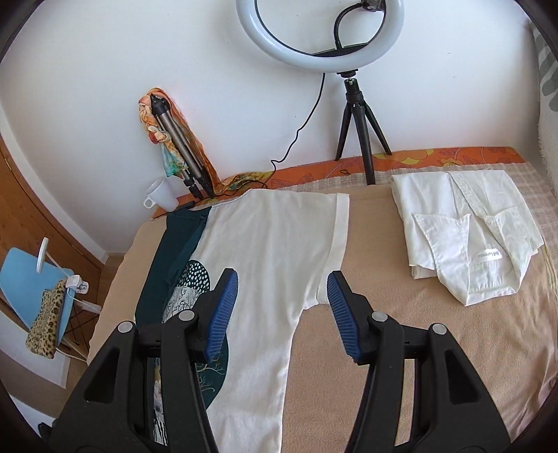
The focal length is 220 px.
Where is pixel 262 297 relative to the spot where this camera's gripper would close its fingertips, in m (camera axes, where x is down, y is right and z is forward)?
(0.080, -0.027, 0.181)

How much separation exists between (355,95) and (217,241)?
39.3cm

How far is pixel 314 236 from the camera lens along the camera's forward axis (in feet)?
1.164

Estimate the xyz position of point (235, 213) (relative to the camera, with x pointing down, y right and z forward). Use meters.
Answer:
(-0.016, -0.098, 0.474)

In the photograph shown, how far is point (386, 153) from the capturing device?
0.442 m

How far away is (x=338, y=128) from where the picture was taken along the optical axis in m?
0.435

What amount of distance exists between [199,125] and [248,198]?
0.227 metres

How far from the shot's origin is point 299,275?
316mm

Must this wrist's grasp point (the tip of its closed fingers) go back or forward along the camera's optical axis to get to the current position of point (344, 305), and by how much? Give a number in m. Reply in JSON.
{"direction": "back", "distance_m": 0.050}

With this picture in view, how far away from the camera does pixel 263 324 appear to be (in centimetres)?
27.8

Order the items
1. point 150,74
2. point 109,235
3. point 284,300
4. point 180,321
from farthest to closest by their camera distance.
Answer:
point 109,235, point 150,74, point 284,300, point 180,321

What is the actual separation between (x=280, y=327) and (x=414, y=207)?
0.831 feet

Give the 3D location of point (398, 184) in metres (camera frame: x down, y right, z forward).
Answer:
(-0.057, 0.191, 0.305)

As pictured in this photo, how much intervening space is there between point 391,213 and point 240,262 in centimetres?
27.7

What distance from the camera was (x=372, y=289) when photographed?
260 mm

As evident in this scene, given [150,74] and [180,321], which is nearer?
[180,321]

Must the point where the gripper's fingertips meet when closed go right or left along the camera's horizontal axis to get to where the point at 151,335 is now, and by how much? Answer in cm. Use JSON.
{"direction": "left", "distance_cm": 5.3}

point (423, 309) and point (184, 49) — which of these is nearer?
point (423, 309)

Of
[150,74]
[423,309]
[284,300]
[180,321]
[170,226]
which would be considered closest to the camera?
[180,321]

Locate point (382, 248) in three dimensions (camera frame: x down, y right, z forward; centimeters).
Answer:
(4.3, 15.4, 29.6)

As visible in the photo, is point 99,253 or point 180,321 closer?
point 180,321

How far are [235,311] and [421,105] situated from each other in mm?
542

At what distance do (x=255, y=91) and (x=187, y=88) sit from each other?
0.166m

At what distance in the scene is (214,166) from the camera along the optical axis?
0.564 meters

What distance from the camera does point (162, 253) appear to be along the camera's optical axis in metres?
0.481

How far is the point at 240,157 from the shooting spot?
0.538m

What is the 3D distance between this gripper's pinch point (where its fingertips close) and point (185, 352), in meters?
0.079
